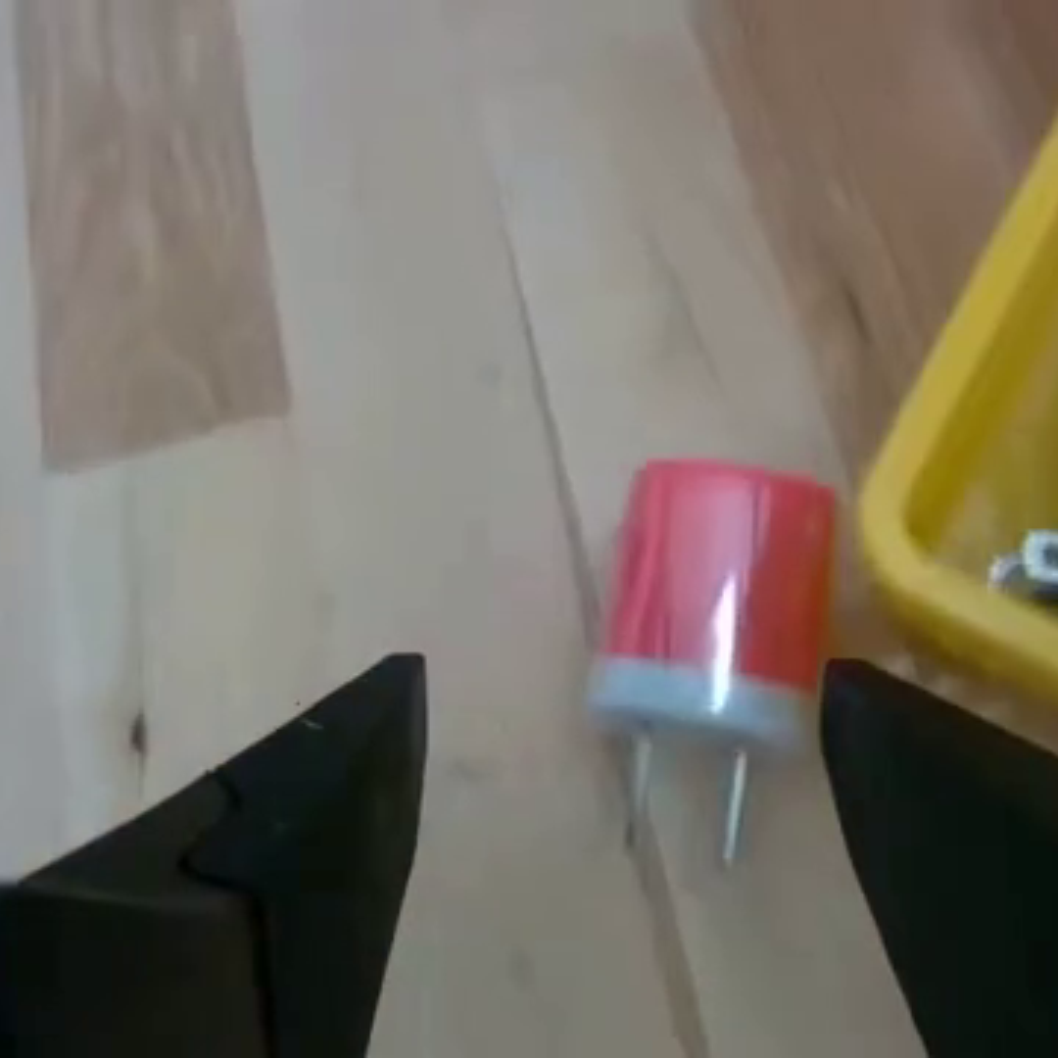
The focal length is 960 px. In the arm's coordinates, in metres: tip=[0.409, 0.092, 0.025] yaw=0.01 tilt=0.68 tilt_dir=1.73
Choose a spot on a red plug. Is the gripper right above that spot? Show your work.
Red plug: at (721, 598)
Going straight down, the gripper lands at: (633, 714)
Gap right in the image: about 0.012 m
Gap up in the image: about 0.014 m
Image right, in the arm's axes = (cos(yaw), sin(yaw)) = (cos(0.01), sin(0.01)) = (1.000, 0.010)
Image up, in the arm's axes = (-sin(yaw), cos(yaw)) = (-0.010, 1.000)
Move = gap right * image right + gap up * image up = 0.012 * (1.000, 0.010) + 0.014 * (-0.010, 1.000) = (0.012, 0.014) m
New position = tip + move = (0.409, 0.092) + (0.012, 0.014) = (0.421, 0.106) m
Length of the move = sqrt(0.012^2 + 0.014^2) = 0.018 m
Lined up (within 0.02 m)? 0.018 < 0.02, so yes
